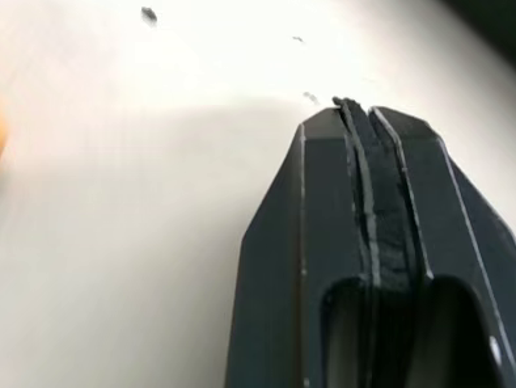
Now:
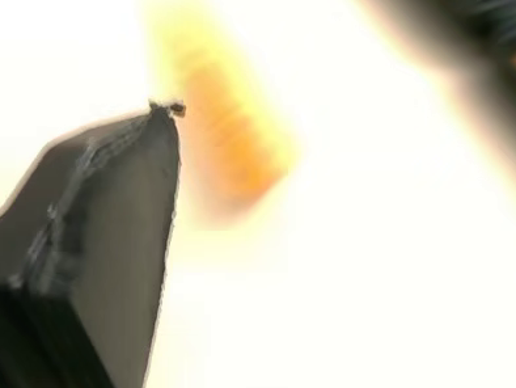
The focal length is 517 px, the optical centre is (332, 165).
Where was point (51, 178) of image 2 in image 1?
on the gripper
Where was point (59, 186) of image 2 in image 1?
on the gripper
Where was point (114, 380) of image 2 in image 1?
on the gripper
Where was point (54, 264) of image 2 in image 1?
on the gripper
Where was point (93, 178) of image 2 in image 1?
on the gripper
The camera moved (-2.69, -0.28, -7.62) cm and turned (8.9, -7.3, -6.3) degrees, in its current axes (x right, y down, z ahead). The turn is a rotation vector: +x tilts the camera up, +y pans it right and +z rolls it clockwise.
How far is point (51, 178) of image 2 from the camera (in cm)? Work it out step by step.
In image 1: it moves with the camera, so can't triangulate
Depth ≈ 6.4 cm
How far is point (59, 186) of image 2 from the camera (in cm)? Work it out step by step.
In image 1: it moves with the camera, so can't triangulate
Depth ≈ 6.2 cm
